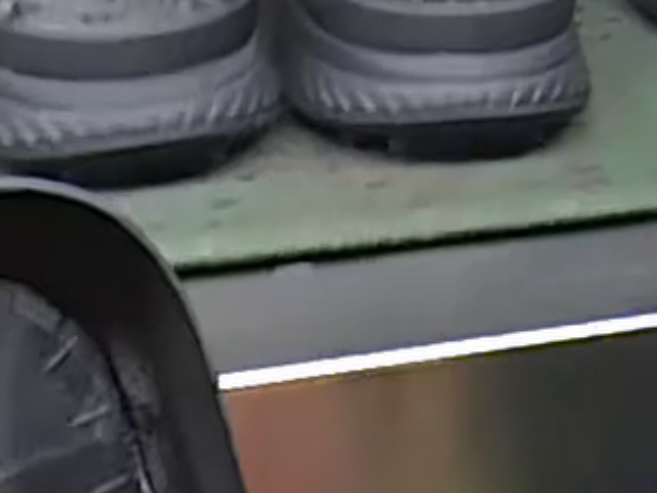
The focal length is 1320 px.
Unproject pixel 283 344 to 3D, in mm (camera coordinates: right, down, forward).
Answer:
(-10, 22, 298)

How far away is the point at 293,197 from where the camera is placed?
36.0 centimetres

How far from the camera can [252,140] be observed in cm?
38.2

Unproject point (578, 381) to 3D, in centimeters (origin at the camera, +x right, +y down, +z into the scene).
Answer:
(14.0, 7.6, 73.0)

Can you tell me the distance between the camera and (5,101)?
351 millimetres

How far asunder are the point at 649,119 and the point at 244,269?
0.144 metres

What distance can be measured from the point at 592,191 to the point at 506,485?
415 millimetres

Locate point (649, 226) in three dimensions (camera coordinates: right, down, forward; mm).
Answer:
(82, -5, 331)

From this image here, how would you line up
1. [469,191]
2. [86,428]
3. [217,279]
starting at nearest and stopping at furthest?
[86,428]
[217,279]
[469,191]

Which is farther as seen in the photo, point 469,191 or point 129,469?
point 469,191

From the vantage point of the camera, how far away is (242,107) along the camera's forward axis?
0.355m

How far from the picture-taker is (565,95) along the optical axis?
0.365 meters

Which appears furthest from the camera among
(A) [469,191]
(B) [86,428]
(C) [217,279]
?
(A) [469,191]

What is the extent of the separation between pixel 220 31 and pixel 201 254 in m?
0.062

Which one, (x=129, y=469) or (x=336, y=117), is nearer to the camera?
(x=129, y=469)

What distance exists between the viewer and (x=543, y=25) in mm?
357

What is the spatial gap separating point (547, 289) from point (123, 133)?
0.380 ft

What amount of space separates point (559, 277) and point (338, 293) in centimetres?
5.3

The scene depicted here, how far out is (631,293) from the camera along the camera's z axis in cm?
29.9

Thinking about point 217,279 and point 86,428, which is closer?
point 86,428

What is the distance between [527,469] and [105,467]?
54.1 centimetres

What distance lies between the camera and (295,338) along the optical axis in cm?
30.0

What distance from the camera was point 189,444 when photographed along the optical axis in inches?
9.34
